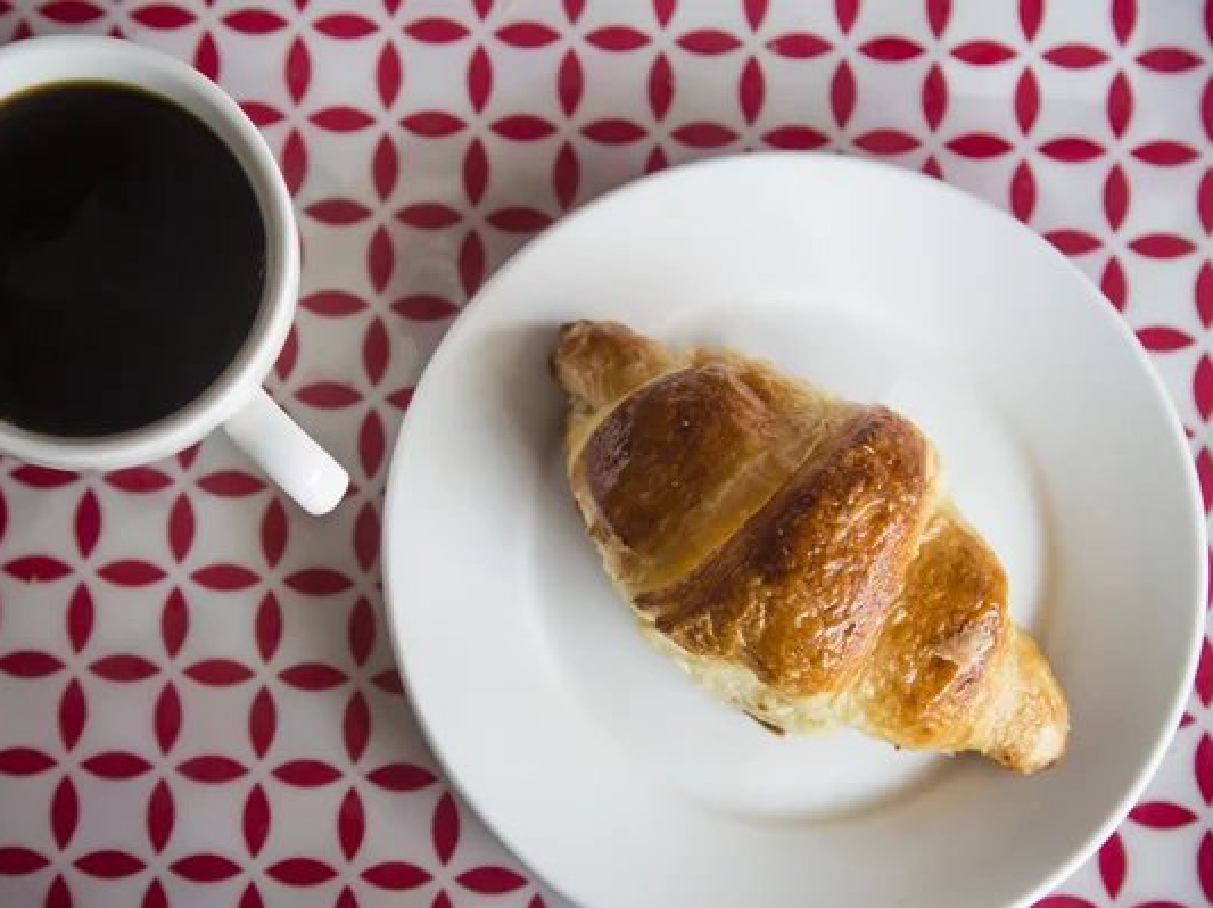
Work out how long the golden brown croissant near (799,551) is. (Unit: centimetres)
The actual length of the golden brown croissant near (799,551) is close to 14.0cm.

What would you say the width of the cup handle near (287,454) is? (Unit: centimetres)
For the cup handle near (287,454), the width is 1.1cm.

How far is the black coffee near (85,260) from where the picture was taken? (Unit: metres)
Along the camera's viewing axis, the black coffee near (85,260) is 0.360m out.

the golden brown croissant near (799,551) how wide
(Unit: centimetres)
A grasp on the golden brown croissant near (799,551) requires a jaw opening of about 7.3cm.

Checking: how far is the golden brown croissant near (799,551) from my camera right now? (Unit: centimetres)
The camera is separated from the golden brown croissant near (799,551) by 37.0cm.

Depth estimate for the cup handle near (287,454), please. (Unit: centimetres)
Seen from the camera, the cup handle near (287,454) lies at a depth of 36.1cm.

